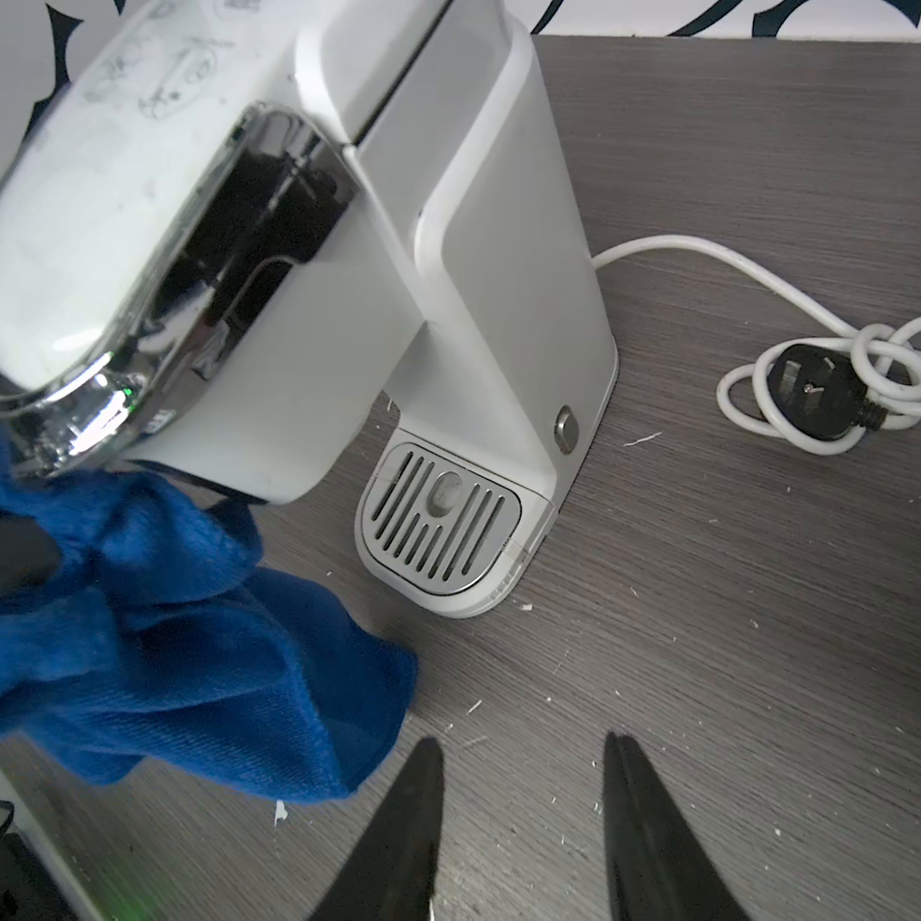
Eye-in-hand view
Q: How far past the fingertips, in the pointing direction, is the drip tray seen at (440, 523)? A rough figure will do. Say it as you would aloud.
A: One hundred ninety-five millimetres.
Q: How far is the drip tray seen at (440, 523) displaced sideways from the gripper fingers? A rough figure will do. Say it as you would aloud.
A: Fifty-seven millimetres left.
